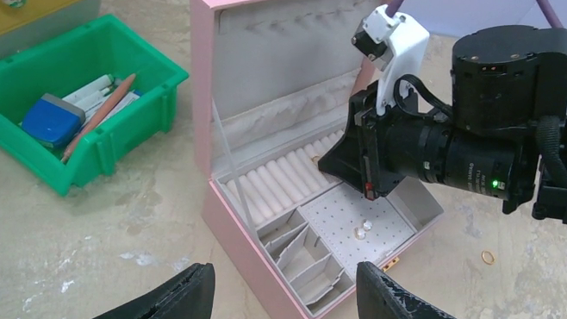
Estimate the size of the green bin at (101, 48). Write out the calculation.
True span ≈ 18.5 cm
Edges: (26, 165), (132, 31)
Span in pixels = sqrt((132 - 26)^2 + (165 - 31)^2) = 171 px
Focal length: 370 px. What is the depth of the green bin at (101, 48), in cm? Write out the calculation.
Distance = focal length * true span / span in pixels = 370 * 18.5 / 171 = 40.0 cm
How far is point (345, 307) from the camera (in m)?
0.439
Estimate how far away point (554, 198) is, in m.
0.242
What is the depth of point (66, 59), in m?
0.398
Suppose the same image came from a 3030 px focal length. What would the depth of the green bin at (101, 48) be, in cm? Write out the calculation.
Distance = focal length * true span / span in pixels = 3030 * 18.5 / 171 = 327.8 cm
